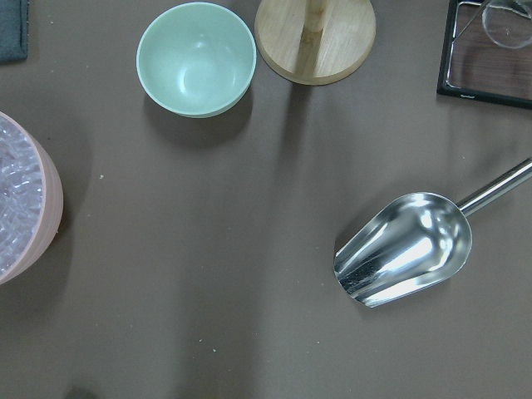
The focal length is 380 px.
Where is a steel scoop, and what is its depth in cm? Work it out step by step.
Position in the image: (416, 241)
Endpoints: (424, 193), (454, 272)
Span in pixels = √((454 - 424)² + (272 - 193)²) = 85 px
Actual span ≈ 8.8 cm
Depth = focal length × actual span / span in pixels = 380 × 8.8 / 85 = 39.3 cm
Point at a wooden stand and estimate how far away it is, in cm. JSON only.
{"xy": [314, 41], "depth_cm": 47.3}
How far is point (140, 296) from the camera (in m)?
0.45
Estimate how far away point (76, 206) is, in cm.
46.7
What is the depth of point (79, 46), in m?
0.50
